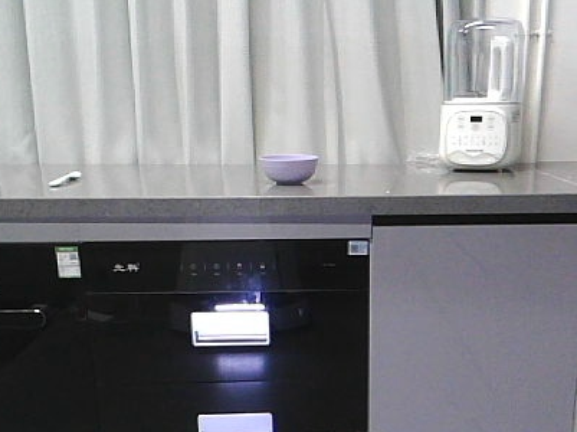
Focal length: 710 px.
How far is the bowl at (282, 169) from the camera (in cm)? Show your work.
Real size ≈ 11.0 cm
Edge pixels: (264, 169), (314, 169)
Apparent size = 314 - 264 = 50 px
Depth = focal length · real size / apparent size = 710 · 11.0 / 50 = 156.2 cm
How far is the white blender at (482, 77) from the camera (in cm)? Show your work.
Real size ≈ 37.4 cm
Edge pixels: (478, 168), (485, 20)
Apparent size = √((485 - 478)² + (168 - 20)²) = 148 px
Depth = focal length · real size / apparent size = 710 · 37.4 / 148 = 179.4 cm
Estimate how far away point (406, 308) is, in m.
1.52
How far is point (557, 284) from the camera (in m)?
1.51
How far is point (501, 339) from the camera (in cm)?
154.9
